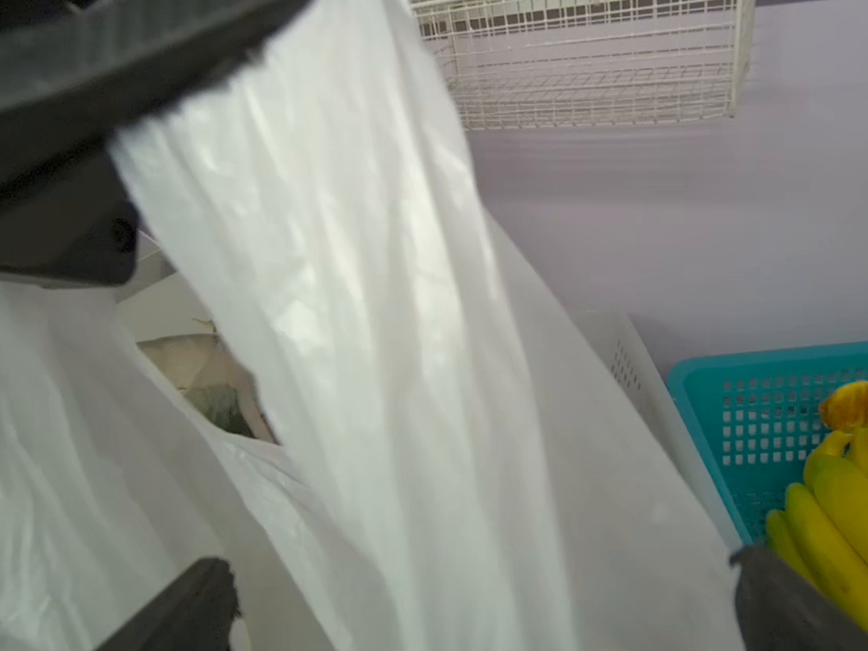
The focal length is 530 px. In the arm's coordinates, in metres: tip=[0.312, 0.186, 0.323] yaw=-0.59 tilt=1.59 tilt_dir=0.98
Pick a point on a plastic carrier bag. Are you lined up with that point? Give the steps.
Plastic carrier bag: pixel (300, 206)
Going straight down, the gripper lands at: (470, 578)
Error right in the image: about -0.013 m
Error up in the image: about 0.002 m
Image right, in the arm's axes = (cos(yaw), sin(yaw)) = (cos(-0.59), sin(-0.59)) = (0.831, -0.556)
Image up, in the arm's axes = (-sin(yaw), cos(yaw)) = (0.556, 0.831)
Move = error right * image right + error up * image up = -0.013 * (0.831, -0.556) + 0.002 * (0.556, 0.831) = (-0.010, 0.009) m
Goal = tip + move = (0.312, 0.186) + (-0.010, 0.009) = (0.302, 0.195) m
Distance to move = sqrt((-0.010)^2 + 0.009^2) = 0.013 m
Lined up (within 0.02 m)? 0.013 < 0.02, so yes
